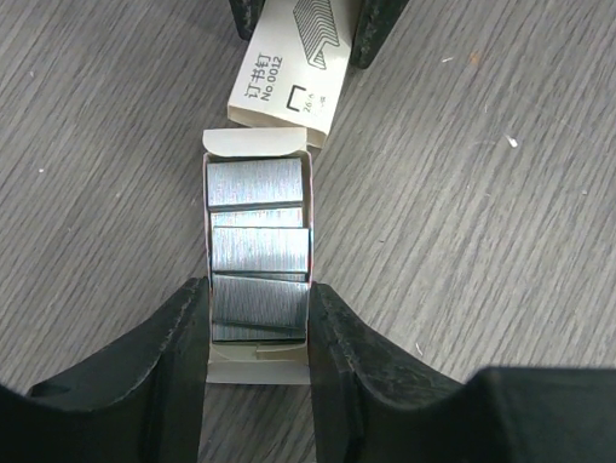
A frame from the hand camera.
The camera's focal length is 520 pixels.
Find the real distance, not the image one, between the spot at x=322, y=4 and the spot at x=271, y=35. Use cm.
1.7 cm.
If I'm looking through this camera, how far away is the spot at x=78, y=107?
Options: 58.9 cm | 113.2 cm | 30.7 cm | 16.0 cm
16.0 cm
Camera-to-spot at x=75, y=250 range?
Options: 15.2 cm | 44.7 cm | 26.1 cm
15.2 cm
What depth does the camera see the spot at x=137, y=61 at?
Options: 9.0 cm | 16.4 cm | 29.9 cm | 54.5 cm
16.4 cm
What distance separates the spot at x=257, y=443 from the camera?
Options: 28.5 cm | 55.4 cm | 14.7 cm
14.7 cm
